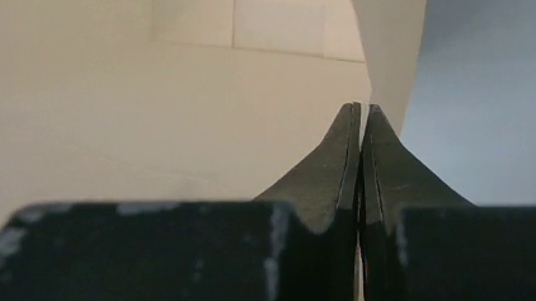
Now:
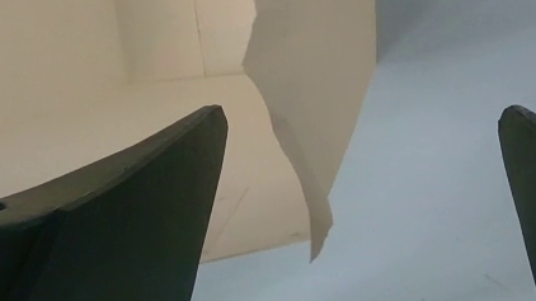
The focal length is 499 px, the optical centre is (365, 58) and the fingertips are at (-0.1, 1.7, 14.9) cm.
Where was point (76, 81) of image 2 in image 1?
[102, 28]
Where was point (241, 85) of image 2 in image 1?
[271, 63]
